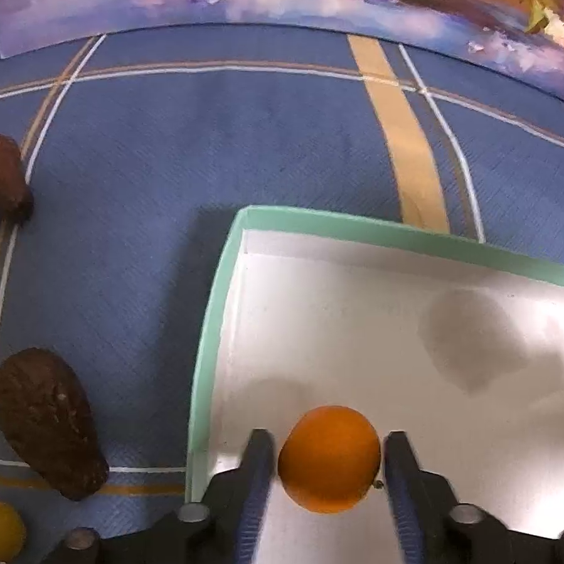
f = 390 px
> What does the round orange mandarin at column 329, row 459 measure across?
2.8 centimetres.
> closer one? the round orange mandarin at column 329, row 459 / the blue plaid tablecloth at column 168, row 161
The round orange mandarin.
